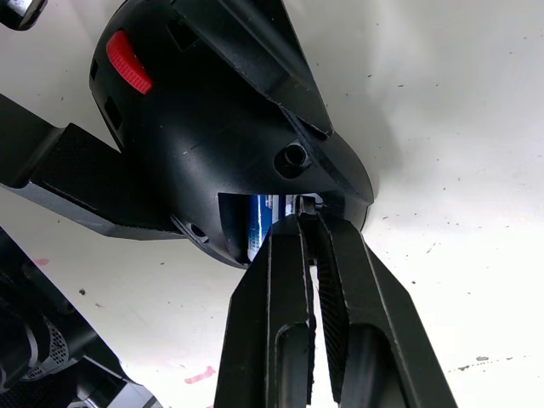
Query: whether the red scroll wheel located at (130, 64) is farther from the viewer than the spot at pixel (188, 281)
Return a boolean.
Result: false
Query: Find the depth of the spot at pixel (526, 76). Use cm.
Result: ~9.5 centimeters
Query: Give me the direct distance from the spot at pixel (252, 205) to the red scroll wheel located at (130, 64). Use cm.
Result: ~5.1 centimeters
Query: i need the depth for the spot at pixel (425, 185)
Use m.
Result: ~0.113 meters
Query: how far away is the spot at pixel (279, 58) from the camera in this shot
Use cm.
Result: ~6.9 centimeters
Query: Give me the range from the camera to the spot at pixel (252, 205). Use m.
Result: ~0.103 meters
